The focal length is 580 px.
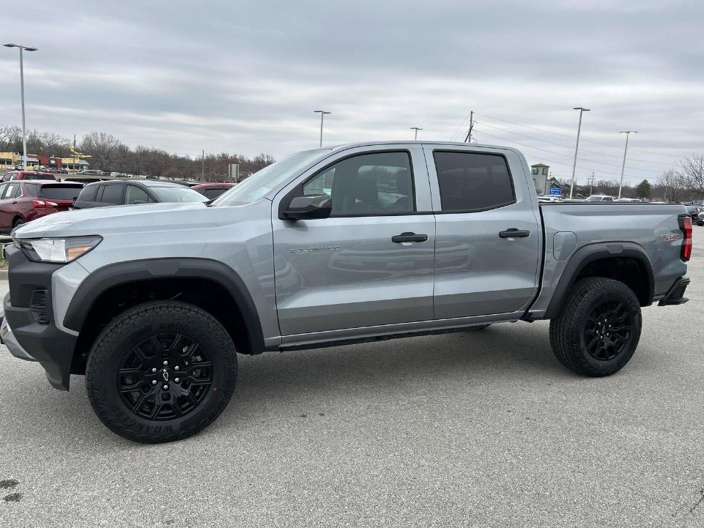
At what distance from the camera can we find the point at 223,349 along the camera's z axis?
349cm

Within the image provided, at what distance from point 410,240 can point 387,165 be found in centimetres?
58

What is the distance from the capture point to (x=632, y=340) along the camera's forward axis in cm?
480

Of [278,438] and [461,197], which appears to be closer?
[278,438]

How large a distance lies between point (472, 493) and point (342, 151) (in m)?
2.33

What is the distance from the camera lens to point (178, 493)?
115 inches

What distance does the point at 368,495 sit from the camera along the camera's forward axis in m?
2.93

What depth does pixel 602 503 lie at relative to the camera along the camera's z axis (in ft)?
9.43

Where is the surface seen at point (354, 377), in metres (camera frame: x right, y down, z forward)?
(0.03, 0.93, 4.74)

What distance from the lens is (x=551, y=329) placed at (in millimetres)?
4802

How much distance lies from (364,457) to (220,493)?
0.85m

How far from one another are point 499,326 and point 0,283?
7039mm

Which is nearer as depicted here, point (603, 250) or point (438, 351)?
point (603, 250)

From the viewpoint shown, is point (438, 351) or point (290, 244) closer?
point (290, 244)

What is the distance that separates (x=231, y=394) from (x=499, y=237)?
224 centimetres

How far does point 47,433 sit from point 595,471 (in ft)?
10.7

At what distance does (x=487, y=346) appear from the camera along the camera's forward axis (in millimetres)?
5799

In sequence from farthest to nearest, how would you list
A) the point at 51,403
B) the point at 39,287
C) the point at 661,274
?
the point at 661,274, the point at 51,403, the point at 39,287

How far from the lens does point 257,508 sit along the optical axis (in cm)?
279

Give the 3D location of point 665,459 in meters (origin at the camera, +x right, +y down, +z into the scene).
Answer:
(1.83, 1.14, 3.36)

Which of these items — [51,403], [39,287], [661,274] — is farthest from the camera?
[661,274]

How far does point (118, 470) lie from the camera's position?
3.16 m

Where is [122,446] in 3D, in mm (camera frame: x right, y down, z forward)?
(-1369, 1089, 3453)
